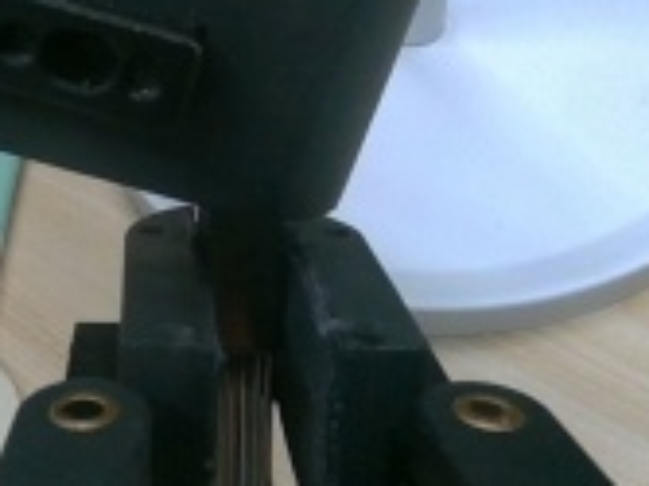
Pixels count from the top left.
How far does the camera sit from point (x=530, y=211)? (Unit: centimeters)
~23.7 cm

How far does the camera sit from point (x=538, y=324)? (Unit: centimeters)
~23.0 cm

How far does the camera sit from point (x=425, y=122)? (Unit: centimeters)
~25.6 cm

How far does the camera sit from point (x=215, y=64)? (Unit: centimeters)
~7.7 cm

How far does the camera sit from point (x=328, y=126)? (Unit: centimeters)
~8.1 cm

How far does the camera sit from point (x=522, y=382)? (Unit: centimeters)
~22.2 cm

